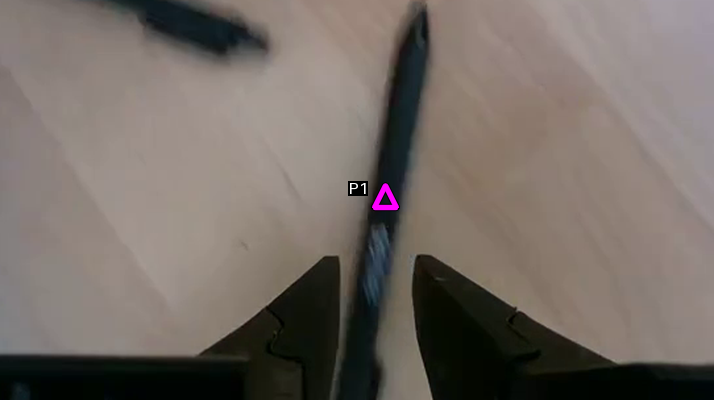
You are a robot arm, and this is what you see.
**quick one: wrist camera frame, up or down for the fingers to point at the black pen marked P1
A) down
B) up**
B

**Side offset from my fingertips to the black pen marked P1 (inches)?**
right: 0.1 inches

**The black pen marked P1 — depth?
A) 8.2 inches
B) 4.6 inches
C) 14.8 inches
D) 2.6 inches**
B

